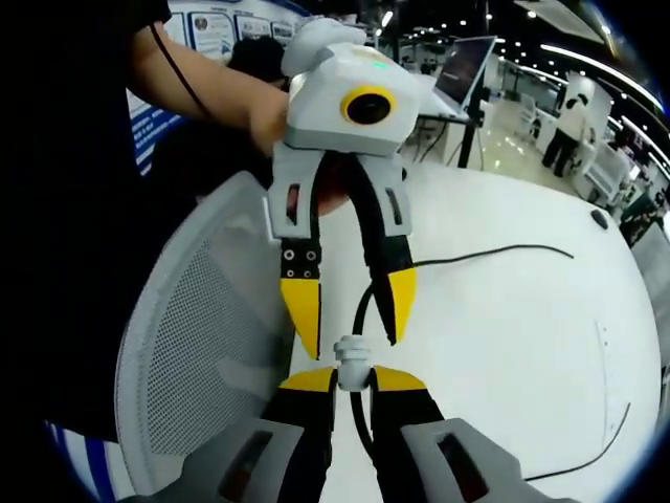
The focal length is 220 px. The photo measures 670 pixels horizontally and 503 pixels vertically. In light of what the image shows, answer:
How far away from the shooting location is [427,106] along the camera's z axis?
1.428 feet

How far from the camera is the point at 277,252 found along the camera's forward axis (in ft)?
1.02

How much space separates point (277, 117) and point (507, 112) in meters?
6.01

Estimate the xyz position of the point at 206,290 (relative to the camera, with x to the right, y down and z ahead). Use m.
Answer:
(-0.158, 0.035, 0.216)

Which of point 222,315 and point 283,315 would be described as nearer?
point 222,315

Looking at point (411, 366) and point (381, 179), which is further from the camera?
point (411, 366)

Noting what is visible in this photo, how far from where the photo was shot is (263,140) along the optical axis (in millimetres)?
149

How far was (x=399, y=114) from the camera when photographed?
0.10 meters

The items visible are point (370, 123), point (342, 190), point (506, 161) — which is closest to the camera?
point (370, 123)

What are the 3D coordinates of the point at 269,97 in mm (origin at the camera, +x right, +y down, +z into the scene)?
(-68, -147, 152)

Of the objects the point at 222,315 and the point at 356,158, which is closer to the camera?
the point at 356,158

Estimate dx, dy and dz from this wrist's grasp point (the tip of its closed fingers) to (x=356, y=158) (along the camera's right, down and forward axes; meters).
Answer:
(0.004, -0.129, 0.010)

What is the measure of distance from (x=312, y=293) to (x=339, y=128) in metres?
0.09

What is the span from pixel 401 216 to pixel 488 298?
24.4 cm

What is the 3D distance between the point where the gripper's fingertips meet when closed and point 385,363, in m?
0.14

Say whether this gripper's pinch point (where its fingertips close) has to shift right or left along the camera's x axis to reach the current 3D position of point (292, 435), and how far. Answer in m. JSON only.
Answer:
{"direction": "left", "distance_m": 0.019}

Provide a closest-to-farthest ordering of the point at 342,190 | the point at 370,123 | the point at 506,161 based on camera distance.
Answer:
the point at 370,123 → the point at 342,190 → the point at 506,161

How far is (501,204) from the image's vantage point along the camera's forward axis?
0.41 metres

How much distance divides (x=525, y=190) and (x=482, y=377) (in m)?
0.53

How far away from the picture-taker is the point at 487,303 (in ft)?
0.91

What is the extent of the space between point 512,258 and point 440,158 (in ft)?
6.74

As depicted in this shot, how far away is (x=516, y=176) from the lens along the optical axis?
6.346ft

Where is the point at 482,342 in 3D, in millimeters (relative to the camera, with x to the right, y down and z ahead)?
(185, 110, 243)

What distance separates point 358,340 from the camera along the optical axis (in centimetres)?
12.0

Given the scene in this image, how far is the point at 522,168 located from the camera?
206.1 centimetres

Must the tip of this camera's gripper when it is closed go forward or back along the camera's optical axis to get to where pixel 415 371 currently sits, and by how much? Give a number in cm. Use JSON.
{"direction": "forward", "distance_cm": 10.8}

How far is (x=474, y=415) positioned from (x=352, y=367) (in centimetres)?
21.6
